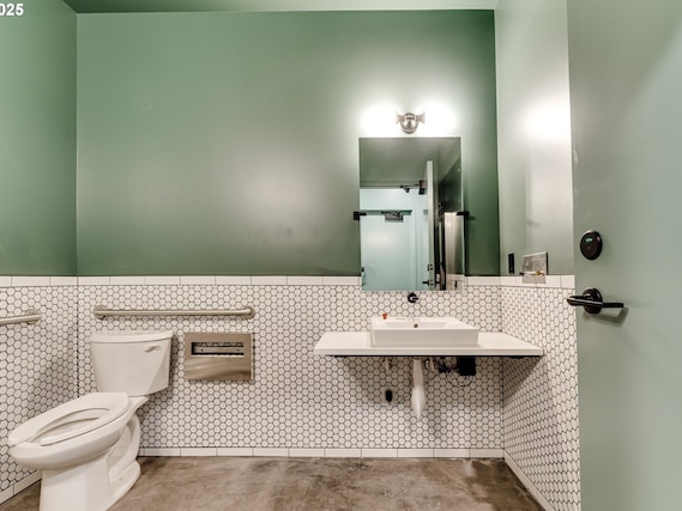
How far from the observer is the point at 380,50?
2413mm

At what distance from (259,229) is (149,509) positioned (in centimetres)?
157

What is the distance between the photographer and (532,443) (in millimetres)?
1891

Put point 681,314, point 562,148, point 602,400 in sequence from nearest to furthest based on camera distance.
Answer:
point 681,314 < point 602,400 < point 562,148

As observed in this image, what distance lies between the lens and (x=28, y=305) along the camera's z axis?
83.6 inches

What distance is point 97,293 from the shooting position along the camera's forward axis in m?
2.46

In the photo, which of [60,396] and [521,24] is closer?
[521,24]

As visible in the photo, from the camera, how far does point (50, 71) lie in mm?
2295

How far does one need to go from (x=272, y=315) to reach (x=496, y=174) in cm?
168

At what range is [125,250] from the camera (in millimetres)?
2460

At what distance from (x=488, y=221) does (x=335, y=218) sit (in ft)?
3.20

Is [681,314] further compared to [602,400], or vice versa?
[602,400]

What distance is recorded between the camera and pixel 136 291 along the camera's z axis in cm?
244

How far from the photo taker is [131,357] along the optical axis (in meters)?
2.20

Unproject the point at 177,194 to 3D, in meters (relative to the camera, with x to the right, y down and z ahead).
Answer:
(-1.04, -0.39, 2.45)

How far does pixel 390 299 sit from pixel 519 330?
0.76 m

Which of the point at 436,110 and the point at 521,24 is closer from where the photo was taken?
the point at 521,24

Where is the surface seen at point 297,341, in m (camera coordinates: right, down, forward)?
(-0.27, 0.54, 2.39)

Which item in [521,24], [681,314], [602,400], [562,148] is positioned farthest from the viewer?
[521,24]

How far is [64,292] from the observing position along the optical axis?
2.36 m

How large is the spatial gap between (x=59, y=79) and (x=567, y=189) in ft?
9.48

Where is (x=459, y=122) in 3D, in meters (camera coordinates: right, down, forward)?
(0.76, -0.85, 2.39)

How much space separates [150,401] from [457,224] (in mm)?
2229
